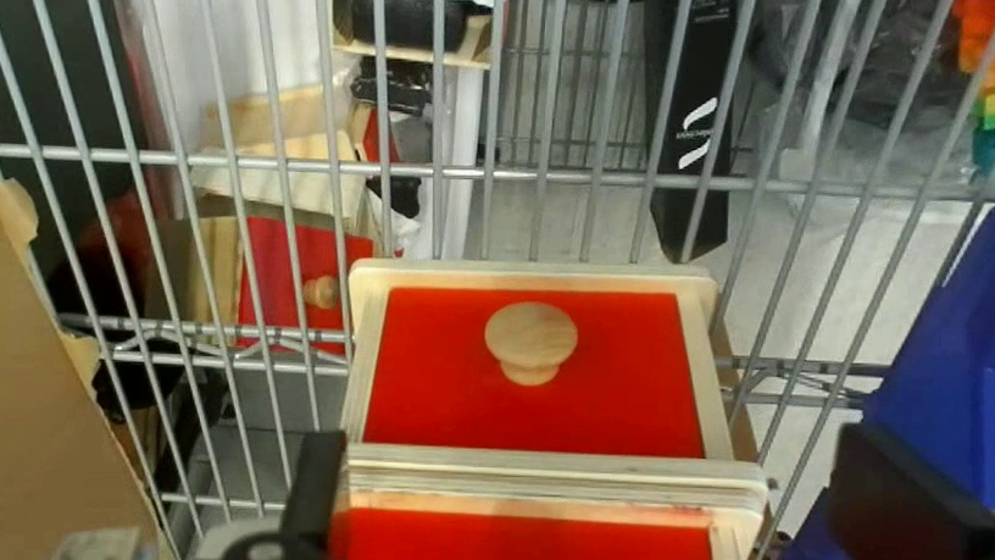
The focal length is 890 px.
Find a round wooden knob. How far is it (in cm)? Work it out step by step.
Position in the image: (528, 332)
Edge pixels: (499, 361), (569, 316)
Span in the image = sqrt((569 - 499)^2 + (361 - 316)^2) = 83 px
True span ≈ 3.1 cm
Depth = focal length * true span / span in the image = 890 * 3.1 / 83 = 33.2 cm
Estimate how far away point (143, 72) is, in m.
0.785
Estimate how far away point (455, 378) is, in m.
0.330
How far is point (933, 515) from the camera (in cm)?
12.8
